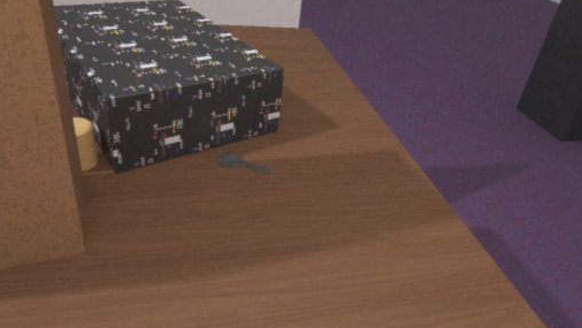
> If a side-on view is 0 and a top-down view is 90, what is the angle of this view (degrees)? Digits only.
34
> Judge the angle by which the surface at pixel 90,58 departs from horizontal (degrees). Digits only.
0
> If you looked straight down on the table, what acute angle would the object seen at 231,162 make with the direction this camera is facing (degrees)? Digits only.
74
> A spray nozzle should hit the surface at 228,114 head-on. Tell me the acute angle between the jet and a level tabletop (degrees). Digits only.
0
